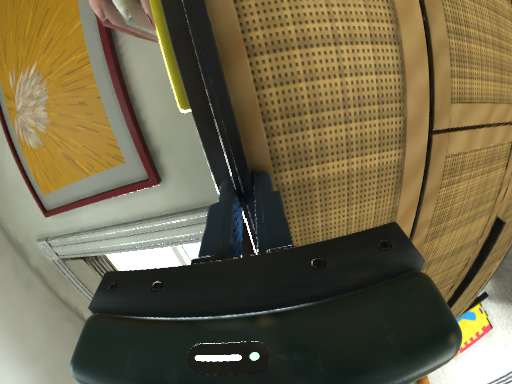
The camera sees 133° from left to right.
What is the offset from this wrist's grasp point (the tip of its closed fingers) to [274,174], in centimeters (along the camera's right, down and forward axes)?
(1.9, -0.9, 0.4)

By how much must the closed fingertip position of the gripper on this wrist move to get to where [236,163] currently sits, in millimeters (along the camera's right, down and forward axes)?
(-5, -13, -28)

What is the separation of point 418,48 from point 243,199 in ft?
0.547

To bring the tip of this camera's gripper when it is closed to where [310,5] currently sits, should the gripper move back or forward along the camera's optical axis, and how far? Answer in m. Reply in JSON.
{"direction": "back", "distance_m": 0.055}

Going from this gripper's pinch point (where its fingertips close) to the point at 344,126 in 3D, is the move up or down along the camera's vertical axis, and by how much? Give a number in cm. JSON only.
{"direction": "up", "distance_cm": 4.2}

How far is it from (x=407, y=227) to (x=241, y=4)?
23.6 cm

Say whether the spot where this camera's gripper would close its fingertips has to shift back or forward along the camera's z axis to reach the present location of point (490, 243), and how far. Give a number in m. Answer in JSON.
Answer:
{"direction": "forward", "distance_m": 0.089}

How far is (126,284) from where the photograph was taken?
6.4 centimetres

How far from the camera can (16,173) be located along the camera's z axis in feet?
1.976

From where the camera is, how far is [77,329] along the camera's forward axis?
46.24 inches

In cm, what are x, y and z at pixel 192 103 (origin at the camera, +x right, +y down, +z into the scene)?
(-4.5, -6.3, 14.5)

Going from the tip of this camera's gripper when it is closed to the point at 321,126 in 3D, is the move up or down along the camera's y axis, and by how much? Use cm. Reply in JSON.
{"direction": "up", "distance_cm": 4.1}

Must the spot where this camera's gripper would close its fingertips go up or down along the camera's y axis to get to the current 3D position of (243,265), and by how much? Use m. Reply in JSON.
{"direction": "down", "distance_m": 0.025}

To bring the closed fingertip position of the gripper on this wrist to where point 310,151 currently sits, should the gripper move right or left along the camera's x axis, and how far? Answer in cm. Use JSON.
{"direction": "right", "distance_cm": 4.3}

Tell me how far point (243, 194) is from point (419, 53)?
16.3 centimetres

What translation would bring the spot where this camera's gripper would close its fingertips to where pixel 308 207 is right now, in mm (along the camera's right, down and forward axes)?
(47, 16, 19)

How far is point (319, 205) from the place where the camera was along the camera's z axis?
171 millimetres

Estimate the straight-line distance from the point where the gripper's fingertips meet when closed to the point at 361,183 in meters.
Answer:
0.090

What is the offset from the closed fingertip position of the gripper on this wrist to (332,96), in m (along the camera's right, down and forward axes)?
(0.055, -0.059, -0.024)

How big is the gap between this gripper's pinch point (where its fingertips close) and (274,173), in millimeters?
22
